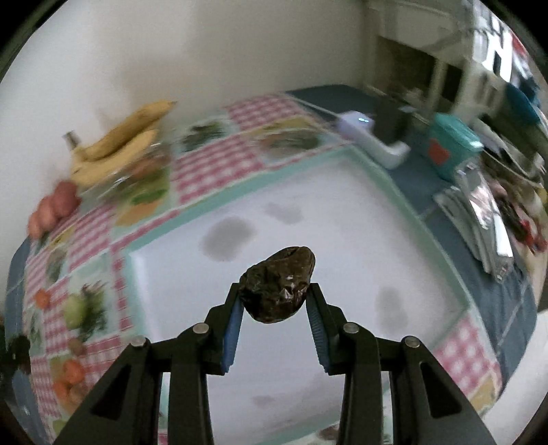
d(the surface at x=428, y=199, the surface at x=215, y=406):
0.346 m.
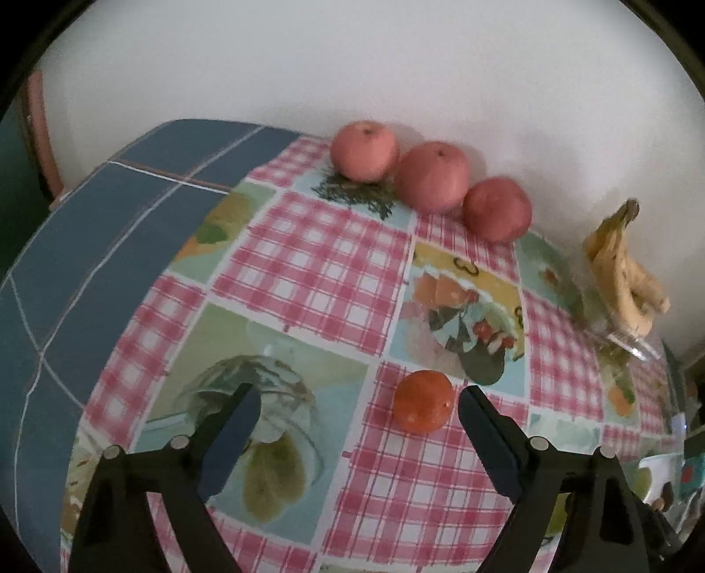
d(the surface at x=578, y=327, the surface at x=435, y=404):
0.236 m.
